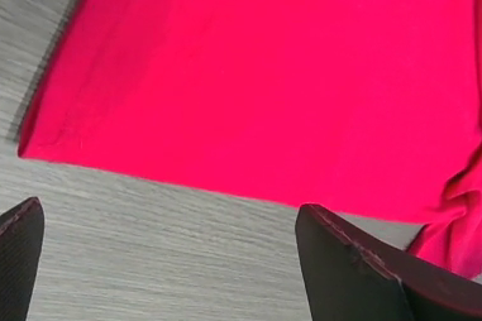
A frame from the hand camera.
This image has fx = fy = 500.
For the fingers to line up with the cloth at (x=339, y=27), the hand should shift 8.8 cm right.
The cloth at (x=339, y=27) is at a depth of 26.6 cm.
